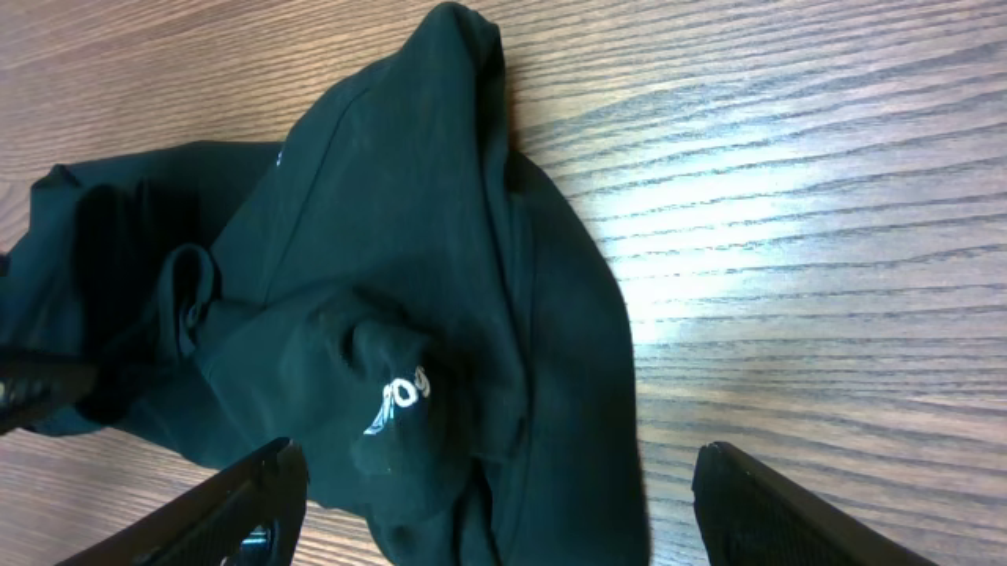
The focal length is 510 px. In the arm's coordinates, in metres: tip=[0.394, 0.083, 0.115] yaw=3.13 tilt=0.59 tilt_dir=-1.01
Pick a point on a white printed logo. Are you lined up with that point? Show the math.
White printed logo: pixel (403, 392)
Spot straight below the gripper: (596, 386)
Gap right in the image ≈ -0.053 m
Gap up in the image ≈ 0.002 m
Image right, in the arm's axes = (cos(yaw), sin(yaw)) = (cos(3.13), sin(3.13)) = (-1.000, 0.012)
Image up, in the arm's axes = (-sin(yaw), cos(yaw)) = (-0.012, -1.000)
Move = gap right * image right + gap up * image up = -0.053 * (-1.000, 0.012) + 0.002 * (-0.012, -1.000) = (0.053, -0.003) m
Goal = tip + move = (0.394, 0.083) + (0.053, -0.003) = (0.447, 0.080) m
Distance to move = sqrt(0.053^2 + (-0.003)^2) = 0.053 m
Lined up (within 0.02 m)? 0.053 >= 0.02, so no
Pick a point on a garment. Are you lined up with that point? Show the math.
Garment: pixel (260, 301)
Spot straight below the gripper: (596, 386)
Gap right in the image ≈ -0.163 m
Gap up in the image ≈ 0.033 m
Image right, in the arm's axes = (cos(yaw), sin(yaw)) = (cos(3.13), sin(3.13)) = (-1.000, 0.012)
Image up, in the arm's axes = (-sin(yaw), cos(yaw)) = (-0.012, -1.000)
Move = gap right * image right + gap up * image up = -0.163 * (-1.000, 0.012) + 0.033 * (-0.012, -1.000) = (0.163, -0.035) m
Goal = tip + move = (0.394, 0.083) + (0.163, -0.035) = (0.557, 0.048) m
Distance to move = sqrt(0.163^2 + (-0.035)^2) = 0.167 m
Lined up (within 0.02 m)? 0.167 >= 0.02, so no
